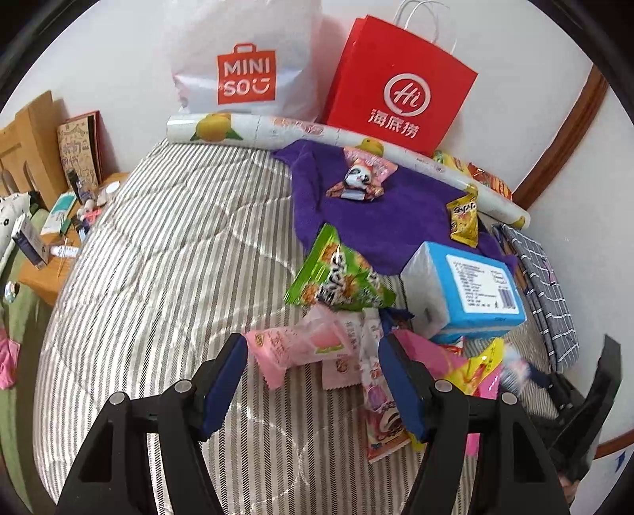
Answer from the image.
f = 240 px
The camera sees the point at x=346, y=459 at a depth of 145 millimeters.
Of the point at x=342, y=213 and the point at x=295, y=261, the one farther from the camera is the point at x=342, y=213.
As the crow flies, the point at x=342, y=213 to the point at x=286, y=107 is 203 millimeters.
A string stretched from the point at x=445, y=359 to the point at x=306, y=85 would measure 401 millimeters.
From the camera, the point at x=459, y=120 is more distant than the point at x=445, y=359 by 270 millimeters.
